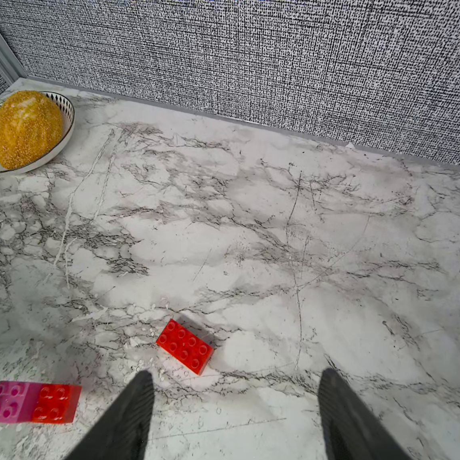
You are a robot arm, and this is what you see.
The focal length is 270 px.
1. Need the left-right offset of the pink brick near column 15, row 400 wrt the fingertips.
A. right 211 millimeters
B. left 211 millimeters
B.
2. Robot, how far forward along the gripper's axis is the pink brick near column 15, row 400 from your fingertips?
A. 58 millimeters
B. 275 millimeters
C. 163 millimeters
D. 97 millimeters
D.
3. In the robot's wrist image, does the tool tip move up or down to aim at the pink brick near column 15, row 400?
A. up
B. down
B.
